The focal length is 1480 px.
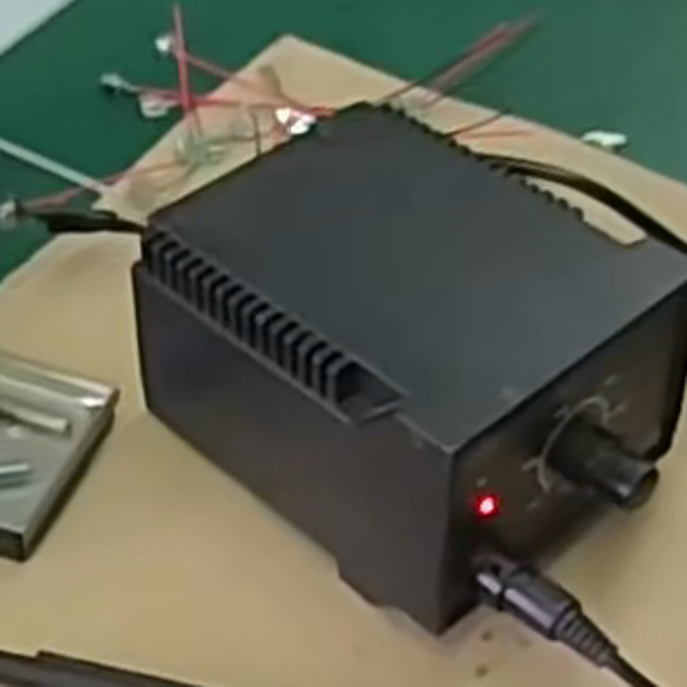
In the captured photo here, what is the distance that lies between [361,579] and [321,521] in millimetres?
22

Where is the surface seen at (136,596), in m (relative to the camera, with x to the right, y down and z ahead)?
(-0.063, 0.077, 0.448)

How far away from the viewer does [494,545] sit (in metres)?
0.428

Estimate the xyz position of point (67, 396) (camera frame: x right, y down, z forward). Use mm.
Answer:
(-93, 18, 501)

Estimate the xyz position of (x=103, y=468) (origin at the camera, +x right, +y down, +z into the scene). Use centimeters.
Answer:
(-7.9, 4.1, 48.8)

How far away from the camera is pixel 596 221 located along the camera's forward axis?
0.471m

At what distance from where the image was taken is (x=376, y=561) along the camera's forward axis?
0.440 meters

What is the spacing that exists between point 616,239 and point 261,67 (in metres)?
0.239

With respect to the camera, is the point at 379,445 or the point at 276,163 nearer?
the point at 379,445

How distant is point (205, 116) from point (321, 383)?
0.239 m

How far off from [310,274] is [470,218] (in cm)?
5.7

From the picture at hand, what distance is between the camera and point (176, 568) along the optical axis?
0.457 meters

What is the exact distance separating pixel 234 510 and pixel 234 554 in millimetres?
18

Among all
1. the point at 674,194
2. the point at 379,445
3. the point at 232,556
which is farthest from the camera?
the point at 674,194

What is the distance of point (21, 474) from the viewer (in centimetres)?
47.8

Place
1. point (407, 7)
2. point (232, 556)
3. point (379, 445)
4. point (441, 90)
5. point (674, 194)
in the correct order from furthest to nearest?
point (407, 7)
point (441, 90)
point (674, 194)
point (232, 556)
point (379, 445)

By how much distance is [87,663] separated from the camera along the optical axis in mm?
430

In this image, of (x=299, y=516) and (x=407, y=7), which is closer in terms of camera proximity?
(x=299, y=516)

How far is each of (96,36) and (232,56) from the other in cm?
6.1

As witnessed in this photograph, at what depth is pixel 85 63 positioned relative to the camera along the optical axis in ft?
2.168

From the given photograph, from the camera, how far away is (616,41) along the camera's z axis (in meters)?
0.722

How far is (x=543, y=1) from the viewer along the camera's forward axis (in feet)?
2.420
